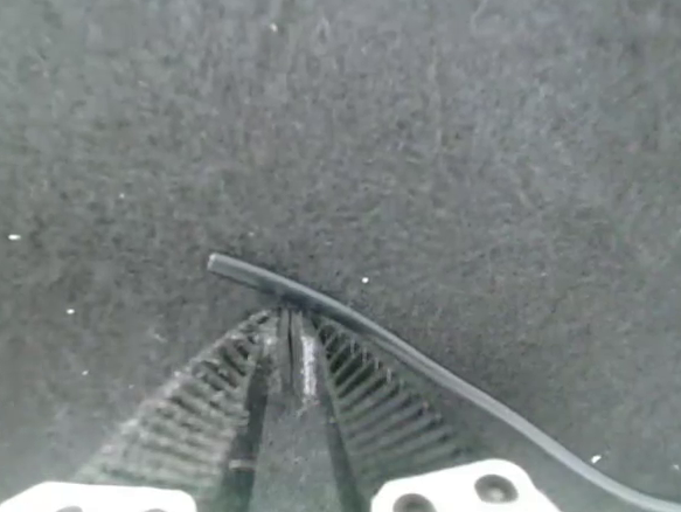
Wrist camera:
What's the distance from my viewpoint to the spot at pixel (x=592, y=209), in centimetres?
11.4 centimetres
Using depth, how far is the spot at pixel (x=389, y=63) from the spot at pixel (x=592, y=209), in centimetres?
5.3 centimetres
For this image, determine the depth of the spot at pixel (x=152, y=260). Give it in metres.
0.112 metres
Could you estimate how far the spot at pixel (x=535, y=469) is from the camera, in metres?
0.136 metres
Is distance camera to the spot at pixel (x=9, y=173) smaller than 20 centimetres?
Yes
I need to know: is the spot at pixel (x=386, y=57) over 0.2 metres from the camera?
No
